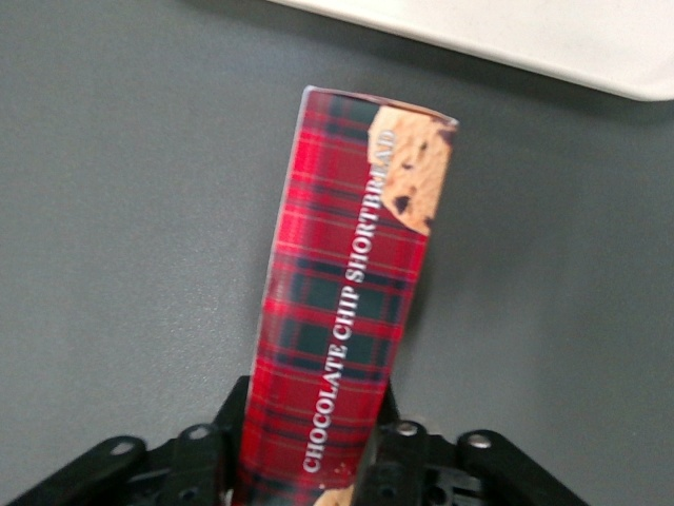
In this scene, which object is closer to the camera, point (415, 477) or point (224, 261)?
point (415, 477)

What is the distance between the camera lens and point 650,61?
0.166m

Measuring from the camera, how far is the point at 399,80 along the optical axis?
0.575 feet

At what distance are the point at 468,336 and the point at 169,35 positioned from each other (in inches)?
7.42

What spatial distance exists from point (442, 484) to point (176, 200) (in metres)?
0.153

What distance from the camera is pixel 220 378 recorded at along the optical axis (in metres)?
0.196

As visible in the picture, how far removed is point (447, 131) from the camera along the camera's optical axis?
0.103m

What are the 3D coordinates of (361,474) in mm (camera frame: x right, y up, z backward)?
(6, -64, -120)

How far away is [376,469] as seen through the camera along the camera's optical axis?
91mm

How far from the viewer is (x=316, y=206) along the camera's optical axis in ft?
0.344

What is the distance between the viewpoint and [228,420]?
4.96 inches

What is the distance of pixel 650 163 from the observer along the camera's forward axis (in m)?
0.179

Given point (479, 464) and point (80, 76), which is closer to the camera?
point (479, 464)

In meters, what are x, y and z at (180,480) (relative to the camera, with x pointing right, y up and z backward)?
(-0.035, -0.049, -0.089)

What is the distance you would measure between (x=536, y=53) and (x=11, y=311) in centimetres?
26.0

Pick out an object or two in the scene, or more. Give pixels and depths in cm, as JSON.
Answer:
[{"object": "tartan red cookie box", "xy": [353, 285], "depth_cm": 10.8}, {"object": "tray", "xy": [527, 33], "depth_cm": 16.4}]

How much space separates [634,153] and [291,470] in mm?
189

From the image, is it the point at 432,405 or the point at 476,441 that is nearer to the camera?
the point at 476,441
